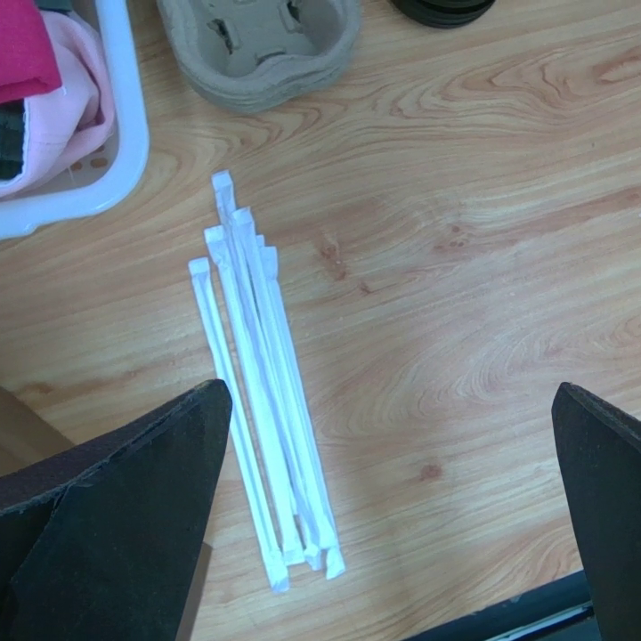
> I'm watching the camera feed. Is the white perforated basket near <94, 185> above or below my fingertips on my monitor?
The white perforated basket near <94, 185> appears above the fingertips in the picture.
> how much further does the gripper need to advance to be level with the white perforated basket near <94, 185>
Roughly 151mm ahead of the tips.
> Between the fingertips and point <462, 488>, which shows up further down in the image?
Point <462, 488> is further down in the image.
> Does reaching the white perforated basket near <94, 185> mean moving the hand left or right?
Pretty sure it's left.
